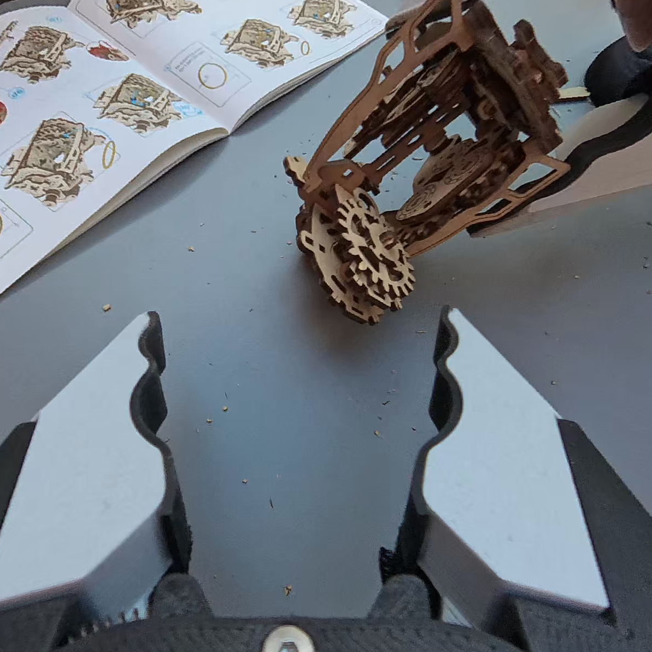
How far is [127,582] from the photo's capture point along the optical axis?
6.2 centimetres

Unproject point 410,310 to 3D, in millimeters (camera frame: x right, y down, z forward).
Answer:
(39, -7, 209)

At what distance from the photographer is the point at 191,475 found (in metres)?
0.16

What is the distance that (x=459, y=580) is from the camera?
64 millimetres

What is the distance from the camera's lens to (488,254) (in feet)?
0.76

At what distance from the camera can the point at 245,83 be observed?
9.82 inches

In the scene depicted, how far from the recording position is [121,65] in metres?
0.24

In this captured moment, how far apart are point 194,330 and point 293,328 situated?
0.142 ft

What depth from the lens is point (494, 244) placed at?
9.23 inches

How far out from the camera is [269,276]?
0.681ft

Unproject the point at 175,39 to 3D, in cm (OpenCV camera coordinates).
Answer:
(-8.7, -16.5, 25.8)

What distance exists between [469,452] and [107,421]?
0.230 ft

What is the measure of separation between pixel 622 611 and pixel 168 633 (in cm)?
5.8

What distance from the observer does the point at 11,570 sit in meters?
0.06

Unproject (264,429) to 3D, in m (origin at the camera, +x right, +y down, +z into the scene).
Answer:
(-0.025, 0.042, 0.175)
